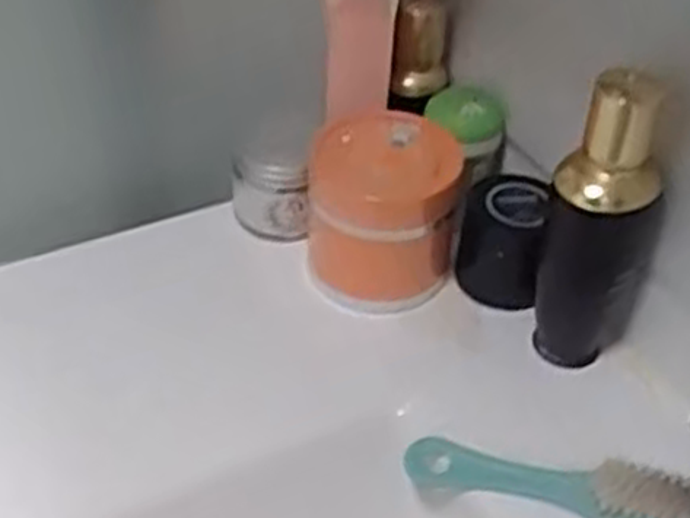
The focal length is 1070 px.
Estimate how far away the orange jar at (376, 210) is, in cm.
62.3
